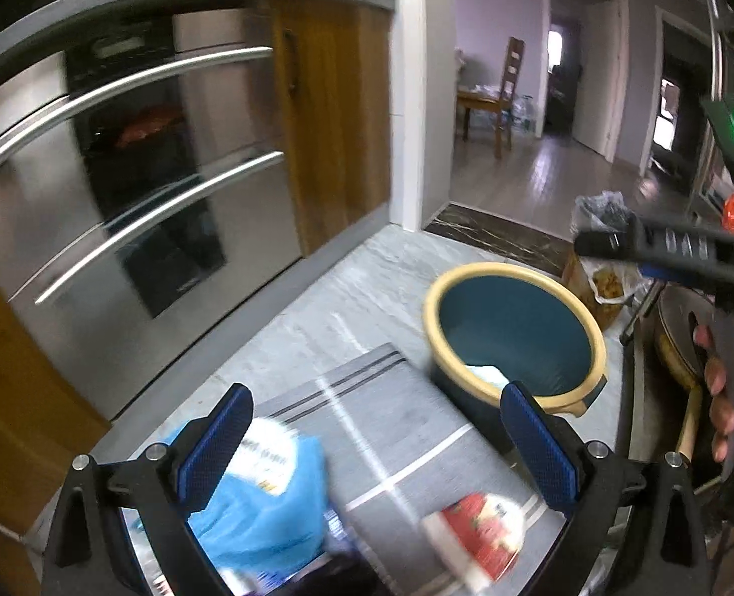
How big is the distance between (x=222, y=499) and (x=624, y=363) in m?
0.867

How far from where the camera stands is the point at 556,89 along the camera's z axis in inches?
106.00

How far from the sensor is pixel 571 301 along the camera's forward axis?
39.5cm

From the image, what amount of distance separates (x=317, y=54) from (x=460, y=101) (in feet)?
5.112

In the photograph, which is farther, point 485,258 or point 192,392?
point 485,258

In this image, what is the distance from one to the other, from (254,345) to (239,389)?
0.643 metres

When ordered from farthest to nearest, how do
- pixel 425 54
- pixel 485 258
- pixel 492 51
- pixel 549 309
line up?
pixel 492 51, pixel 485 258, pixel 425 54, pixel 549 309

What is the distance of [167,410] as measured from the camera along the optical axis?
0.540 metres

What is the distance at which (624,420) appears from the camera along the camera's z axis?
46.8 cm

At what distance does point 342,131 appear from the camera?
27.48 inches

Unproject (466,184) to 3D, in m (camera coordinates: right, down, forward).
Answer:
(0.484, -0.558, 1.394)

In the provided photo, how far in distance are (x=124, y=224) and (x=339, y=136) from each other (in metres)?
0.541

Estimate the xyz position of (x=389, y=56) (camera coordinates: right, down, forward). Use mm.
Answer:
(61, -712, 704)

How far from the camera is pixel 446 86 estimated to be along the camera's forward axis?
0.831 meters

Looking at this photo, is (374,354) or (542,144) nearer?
(374,354)

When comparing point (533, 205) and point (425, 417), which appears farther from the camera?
point (533, 205)

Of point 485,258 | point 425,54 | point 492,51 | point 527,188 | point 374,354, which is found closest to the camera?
point 374,354

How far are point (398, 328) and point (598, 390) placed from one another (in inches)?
19.28

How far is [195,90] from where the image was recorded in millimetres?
356

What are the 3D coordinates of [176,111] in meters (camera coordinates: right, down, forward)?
(-0.299, -0.292, 0.349)

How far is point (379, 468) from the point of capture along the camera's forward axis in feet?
0.895

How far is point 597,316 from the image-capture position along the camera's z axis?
0.632 metres

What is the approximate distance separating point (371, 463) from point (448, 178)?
3.658ft
